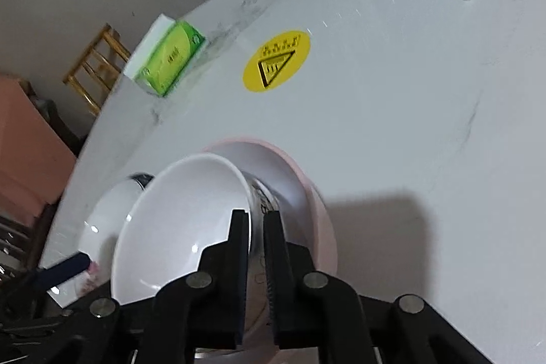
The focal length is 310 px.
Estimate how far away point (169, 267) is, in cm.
18.8
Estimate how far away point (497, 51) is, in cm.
18.4
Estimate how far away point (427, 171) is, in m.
0.186
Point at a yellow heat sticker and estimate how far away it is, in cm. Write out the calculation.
Pixel: (283, 53)
Endpoints: (248, 89), (305, 32)
Apparent size = sqrt((305 - 248)^2 + (89 - 32)^2) = 81 px
Real size ≈ 9.9 cm
Distance = focal length * real size / apparent size = 310 * 9.9 / 81 = 37.9 cm
